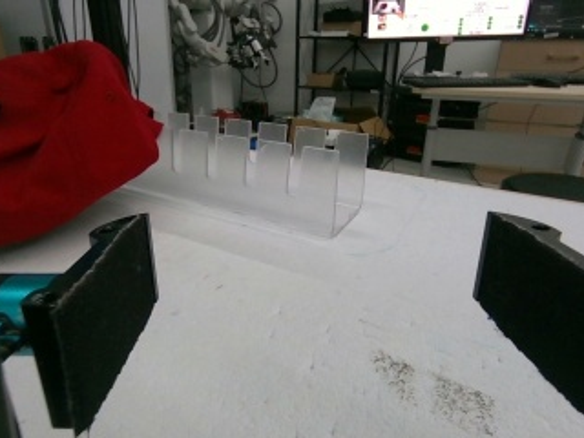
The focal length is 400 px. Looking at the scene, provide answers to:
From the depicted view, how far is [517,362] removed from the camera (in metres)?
0.187

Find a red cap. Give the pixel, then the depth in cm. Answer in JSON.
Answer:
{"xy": [24, 145], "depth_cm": 26.0}

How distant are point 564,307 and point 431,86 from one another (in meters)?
1.437

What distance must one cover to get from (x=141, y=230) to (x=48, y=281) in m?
0.028

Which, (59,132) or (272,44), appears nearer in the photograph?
(59,132)

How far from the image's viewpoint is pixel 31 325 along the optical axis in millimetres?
59

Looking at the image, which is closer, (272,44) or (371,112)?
(371,112)

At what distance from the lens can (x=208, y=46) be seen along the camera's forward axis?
2901mm

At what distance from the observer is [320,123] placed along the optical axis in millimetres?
2521

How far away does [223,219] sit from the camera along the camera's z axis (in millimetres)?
324

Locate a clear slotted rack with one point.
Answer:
(271,172)

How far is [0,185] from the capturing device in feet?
0.821

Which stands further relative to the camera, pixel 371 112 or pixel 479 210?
pixel 371 112

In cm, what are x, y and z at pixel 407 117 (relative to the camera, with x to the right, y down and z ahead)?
(77.9, -68.5, 271.2)

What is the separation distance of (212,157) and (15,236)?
0.152 m

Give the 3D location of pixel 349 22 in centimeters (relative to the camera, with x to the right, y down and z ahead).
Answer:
(42.1, -145.0, 293.8)

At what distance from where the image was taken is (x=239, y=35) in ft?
10.064

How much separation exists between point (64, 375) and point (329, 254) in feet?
0.732

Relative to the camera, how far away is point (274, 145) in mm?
293
